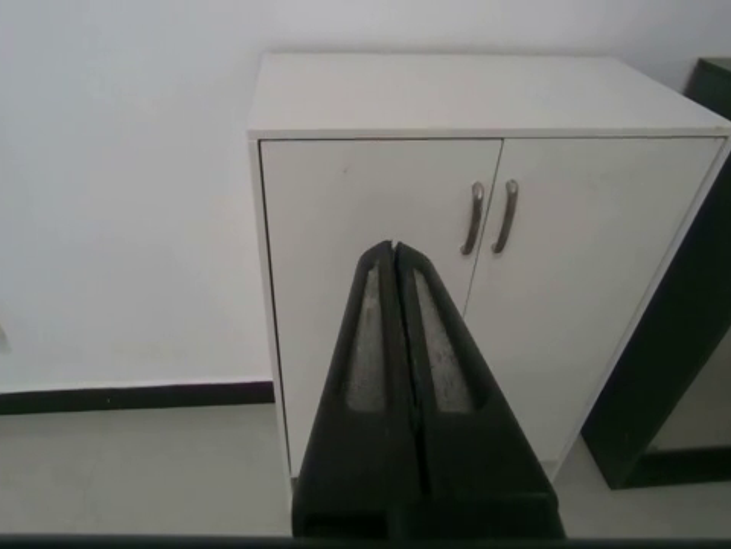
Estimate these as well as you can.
What's the range from the camera to the point at (611, 417)? Tell me briefly.
1042 mm from the camera.
What's the distance from my viewpoint to the point at (84, 52)? Tell me briefly.
About 699 mm.
Is it the point at (172, 325) or the point at (570, 252) that's closer to the camera? Tell me briefly.
The point at (570, 252), it seems.
Let me know the depth of the point at (181, 122). Tell me briefly.
Depth: 774 mm.
